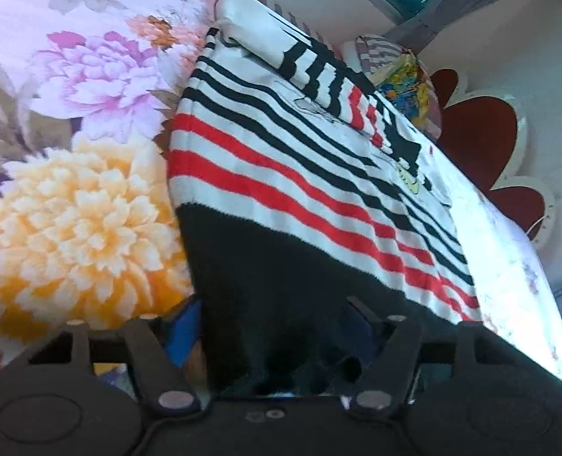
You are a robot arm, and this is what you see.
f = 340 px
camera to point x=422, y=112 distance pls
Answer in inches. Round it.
56
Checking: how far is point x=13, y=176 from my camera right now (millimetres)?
114
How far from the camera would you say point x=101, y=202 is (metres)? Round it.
0.14
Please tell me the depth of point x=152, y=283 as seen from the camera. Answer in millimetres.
142
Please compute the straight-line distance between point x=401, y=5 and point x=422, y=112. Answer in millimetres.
889
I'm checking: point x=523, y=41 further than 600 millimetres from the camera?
yes
